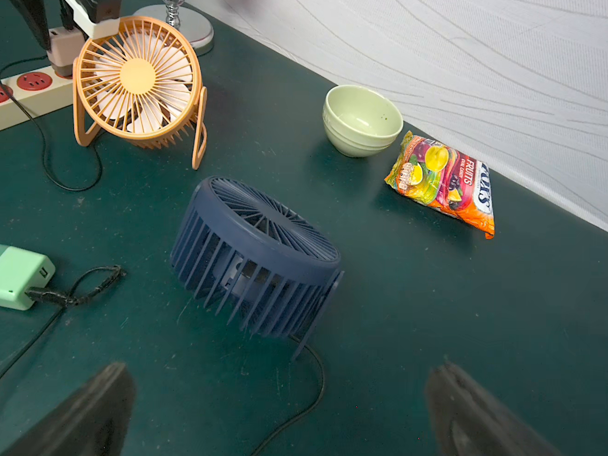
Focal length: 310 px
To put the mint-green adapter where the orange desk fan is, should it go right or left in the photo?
Right.
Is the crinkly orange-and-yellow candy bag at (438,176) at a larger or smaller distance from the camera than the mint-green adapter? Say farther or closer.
Farther.
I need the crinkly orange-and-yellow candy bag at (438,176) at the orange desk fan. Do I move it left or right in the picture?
Left.
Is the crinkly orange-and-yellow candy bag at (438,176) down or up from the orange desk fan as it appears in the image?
Down.
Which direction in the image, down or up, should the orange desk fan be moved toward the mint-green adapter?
Down.
